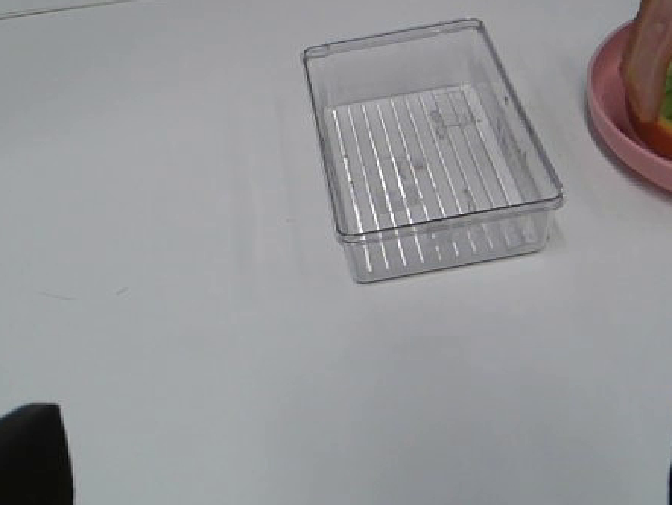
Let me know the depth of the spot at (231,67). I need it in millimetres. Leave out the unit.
619

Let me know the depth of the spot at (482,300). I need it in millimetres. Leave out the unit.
442

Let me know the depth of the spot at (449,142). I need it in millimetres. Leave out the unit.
534

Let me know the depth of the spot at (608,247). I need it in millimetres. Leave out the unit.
457

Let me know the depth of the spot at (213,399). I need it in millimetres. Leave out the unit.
419

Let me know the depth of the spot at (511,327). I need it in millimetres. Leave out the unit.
427

